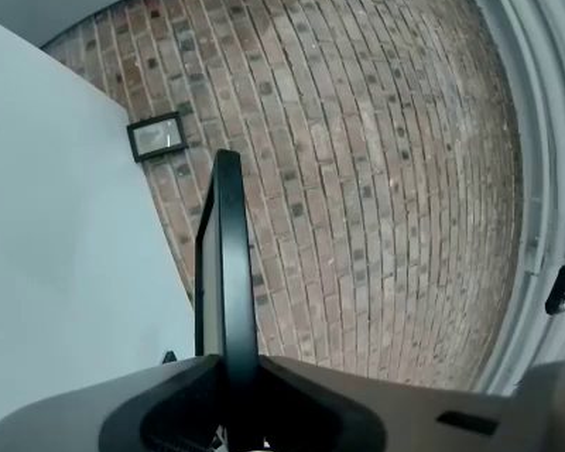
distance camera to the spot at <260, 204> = 62 cm
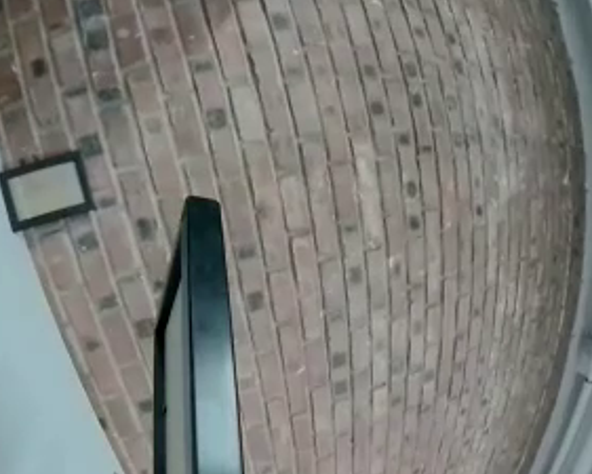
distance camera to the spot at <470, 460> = 105 cm
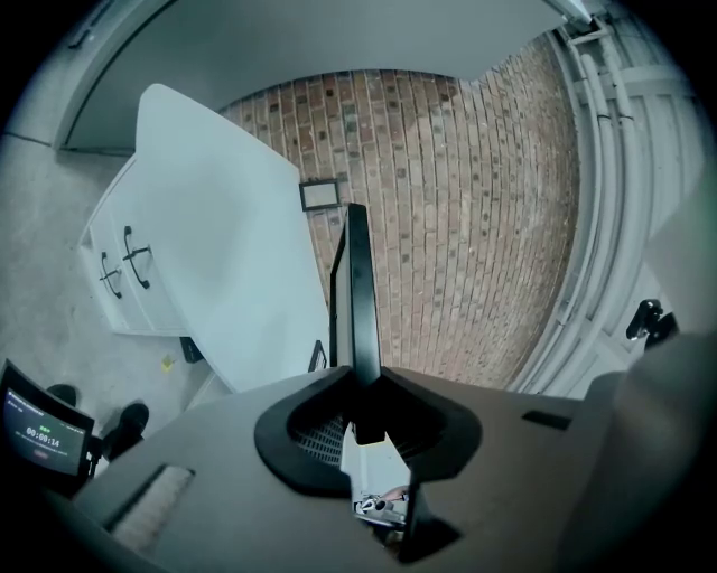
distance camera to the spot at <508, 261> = 78 cm
